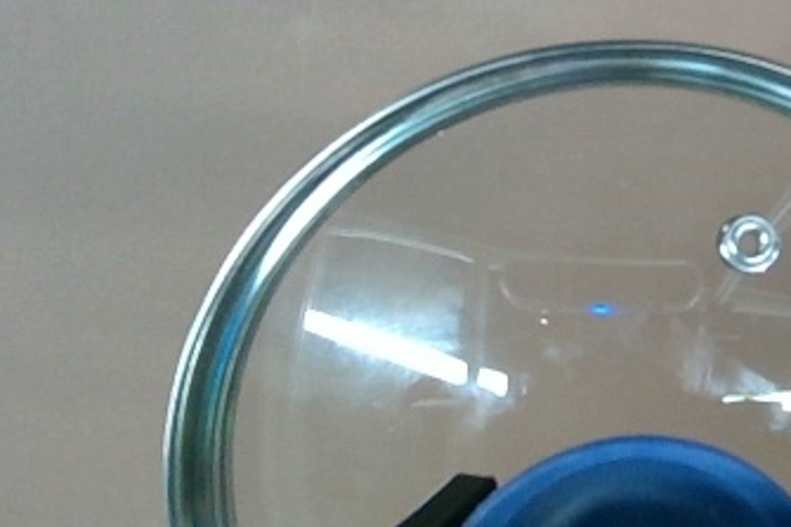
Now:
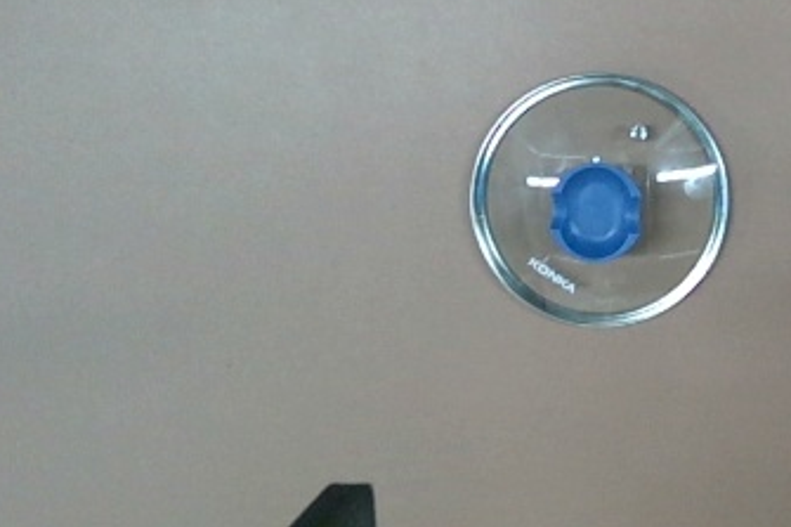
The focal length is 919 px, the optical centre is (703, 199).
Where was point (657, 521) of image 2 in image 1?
hidden
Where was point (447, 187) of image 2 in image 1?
[228, 33]
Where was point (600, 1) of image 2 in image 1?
out of view
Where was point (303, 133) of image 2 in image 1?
out of view
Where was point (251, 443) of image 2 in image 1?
out of view
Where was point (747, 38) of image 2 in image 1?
out of view
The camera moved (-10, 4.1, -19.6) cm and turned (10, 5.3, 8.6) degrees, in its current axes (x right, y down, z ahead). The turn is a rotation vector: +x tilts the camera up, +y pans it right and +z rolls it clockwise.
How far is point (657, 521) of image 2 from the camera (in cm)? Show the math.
Match in image 1: hidden, so can't triangulate
Estimated depth: about 65.1 cm
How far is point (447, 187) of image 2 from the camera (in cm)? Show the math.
Match in image 1: (228, 33)
Lens distortion: small
Without the rotation = (228, 33) rotated by (-10, -5.3, -8.6) degrees = (111, 272)
Disparity in x = 111 - 447 = -336 px
Pixels from centre = 111 - 703 = -592 px
Depth = (focal length * move right - pixels from centre * move ahead) / disparity = (919 * (-10) - (-592) * (-19.6)) / (-336) = (-9190 - 11603.2) / (-336) = -20793.2 / (-336) = 61.9 cm
